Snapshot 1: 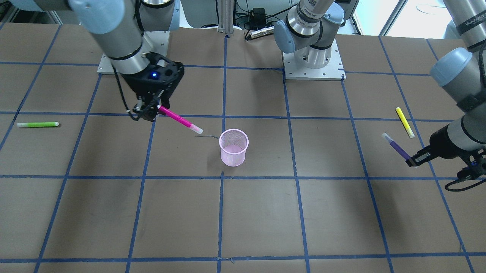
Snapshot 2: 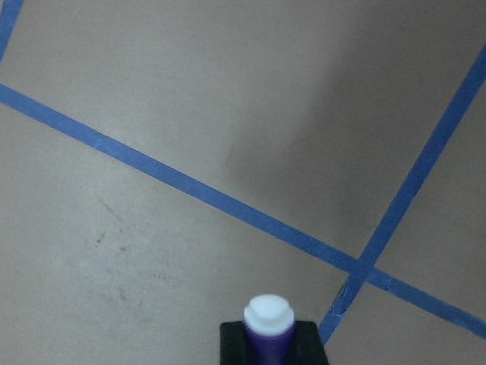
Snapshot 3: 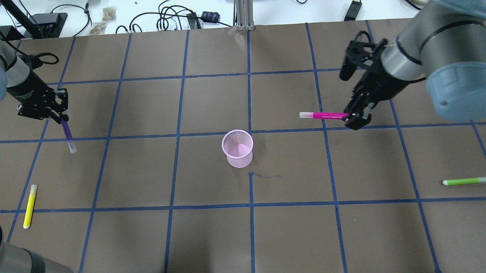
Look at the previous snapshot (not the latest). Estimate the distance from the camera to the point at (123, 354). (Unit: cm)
30.7 cm.

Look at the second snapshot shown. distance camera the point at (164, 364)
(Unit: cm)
30.8 cm.

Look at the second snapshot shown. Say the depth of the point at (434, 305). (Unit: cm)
29.4 cm.

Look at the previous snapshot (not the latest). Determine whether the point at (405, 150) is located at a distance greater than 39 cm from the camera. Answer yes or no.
No.

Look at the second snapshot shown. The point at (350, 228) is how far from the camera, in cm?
28.3 cm.

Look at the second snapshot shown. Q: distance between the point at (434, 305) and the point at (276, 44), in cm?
17.9 cm.

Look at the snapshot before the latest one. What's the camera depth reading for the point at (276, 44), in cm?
26.0 cm.

